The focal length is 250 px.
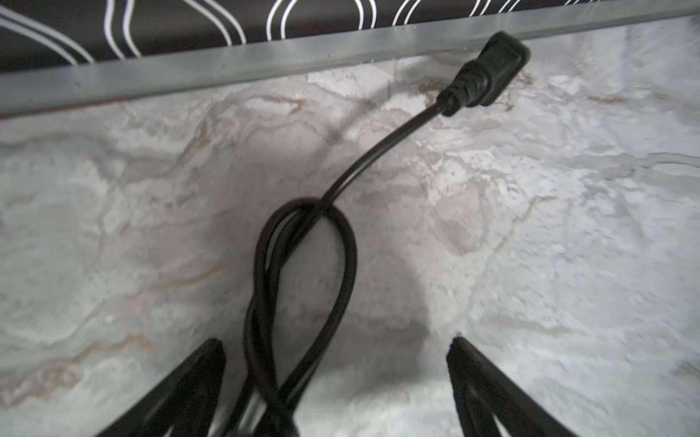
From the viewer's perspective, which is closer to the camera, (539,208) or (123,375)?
(123,375)

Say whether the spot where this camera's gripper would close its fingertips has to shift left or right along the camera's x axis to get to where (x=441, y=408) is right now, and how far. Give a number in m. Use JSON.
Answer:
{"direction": "right", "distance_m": 0.044}

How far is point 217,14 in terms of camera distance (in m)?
0.123

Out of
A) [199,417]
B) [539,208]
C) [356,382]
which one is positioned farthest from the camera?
[539,208]

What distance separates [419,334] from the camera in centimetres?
11.0

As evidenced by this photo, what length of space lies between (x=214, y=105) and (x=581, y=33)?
0.228 meters

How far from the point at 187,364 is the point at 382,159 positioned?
107 mm

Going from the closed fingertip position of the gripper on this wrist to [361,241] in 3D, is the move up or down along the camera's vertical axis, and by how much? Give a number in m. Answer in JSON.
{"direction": "up", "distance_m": 0.039}

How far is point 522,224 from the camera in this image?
127mm

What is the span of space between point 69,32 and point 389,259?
175 mm

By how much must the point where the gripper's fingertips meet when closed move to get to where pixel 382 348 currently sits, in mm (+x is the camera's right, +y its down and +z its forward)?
(18, 4, 11)

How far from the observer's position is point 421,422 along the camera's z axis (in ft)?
0.341

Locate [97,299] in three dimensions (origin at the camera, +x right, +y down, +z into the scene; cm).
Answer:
(-9.3, 3.1, 9.4)

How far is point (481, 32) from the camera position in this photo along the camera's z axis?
14.6 cm

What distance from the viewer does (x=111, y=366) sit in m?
0.091

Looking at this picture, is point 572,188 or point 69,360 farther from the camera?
point 572,188

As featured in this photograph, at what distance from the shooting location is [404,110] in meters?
0.129

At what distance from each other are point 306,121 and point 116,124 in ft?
0.269

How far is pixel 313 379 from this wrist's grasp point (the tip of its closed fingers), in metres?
0.018

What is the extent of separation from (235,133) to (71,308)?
0.089 meters

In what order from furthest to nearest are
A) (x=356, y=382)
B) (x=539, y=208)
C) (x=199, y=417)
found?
(x=539, y=208), (x=356, y=382), (x=199, y=417)

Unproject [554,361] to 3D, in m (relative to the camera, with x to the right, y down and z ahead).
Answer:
(0.103, 0.065, 0.117)

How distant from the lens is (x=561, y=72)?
150 millimetres

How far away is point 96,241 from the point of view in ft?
0.320

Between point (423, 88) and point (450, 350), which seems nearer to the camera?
point (450, 350)

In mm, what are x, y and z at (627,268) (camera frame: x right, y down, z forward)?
(154, 27, 131)

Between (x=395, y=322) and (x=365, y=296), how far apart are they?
0.057 feet
